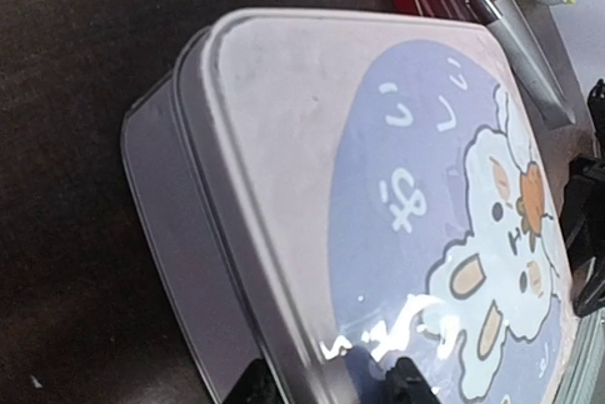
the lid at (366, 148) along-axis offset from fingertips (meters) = 0.033
